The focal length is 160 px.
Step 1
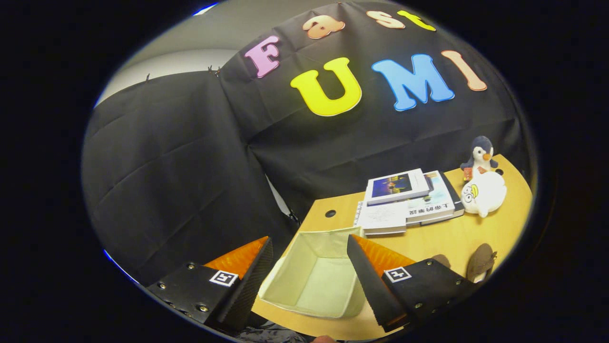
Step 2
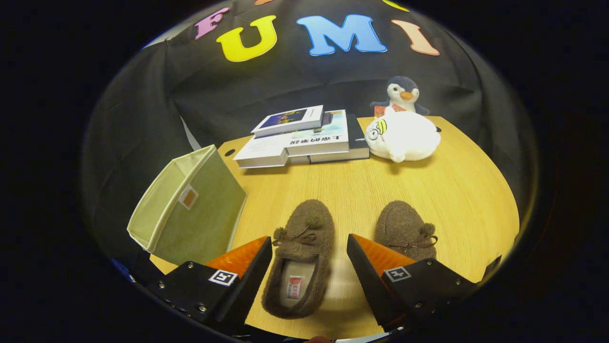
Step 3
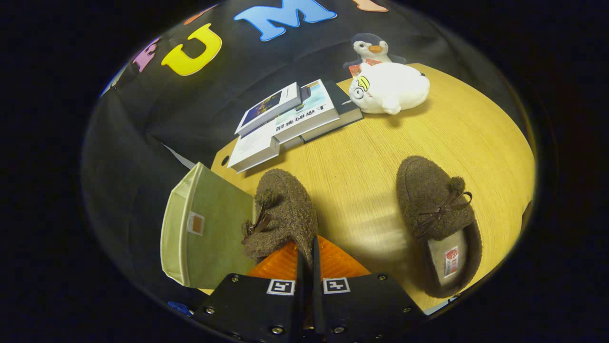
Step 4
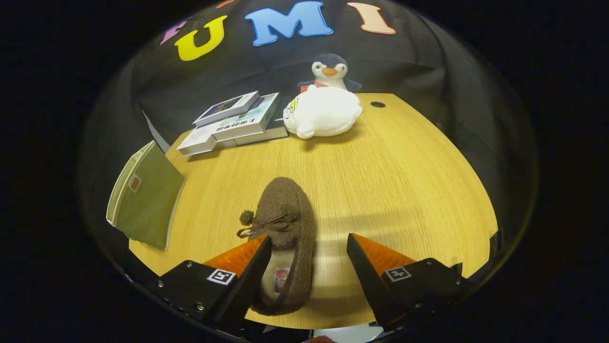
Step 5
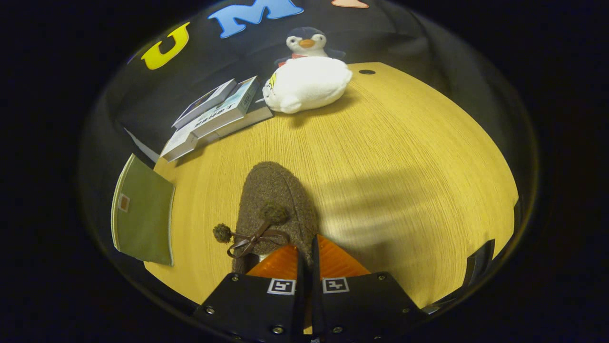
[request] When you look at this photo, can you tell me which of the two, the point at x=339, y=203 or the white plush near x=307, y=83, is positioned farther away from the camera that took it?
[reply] The white plush near x=307, y=83.
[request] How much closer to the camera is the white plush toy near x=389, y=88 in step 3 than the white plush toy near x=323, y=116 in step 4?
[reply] 0.083 m.
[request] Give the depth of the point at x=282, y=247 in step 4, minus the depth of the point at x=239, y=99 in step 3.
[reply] -0.422 m.
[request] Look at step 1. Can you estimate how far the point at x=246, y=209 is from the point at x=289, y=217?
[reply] Approx. 0.392 m.
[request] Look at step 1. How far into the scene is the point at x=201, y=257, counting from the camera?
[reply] Approx. 0.555 m.
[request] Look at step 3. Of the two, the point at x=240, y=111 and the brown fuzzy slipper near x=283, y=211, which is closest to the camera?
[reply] The brown fuzzy slipper near x=283, y=211.
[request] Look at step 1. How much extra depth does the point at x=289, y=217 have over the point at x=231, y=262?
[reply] Approx. 1.088 m.
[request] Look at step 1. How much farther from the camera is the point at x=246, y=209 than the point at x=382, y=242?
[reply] Approx. 0.458 m.
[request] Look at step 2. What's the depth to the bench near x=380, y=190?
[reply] Approx. 0.302 m.
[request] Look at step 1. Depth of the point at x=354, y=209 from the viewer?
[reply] Approx. 0.669 m.
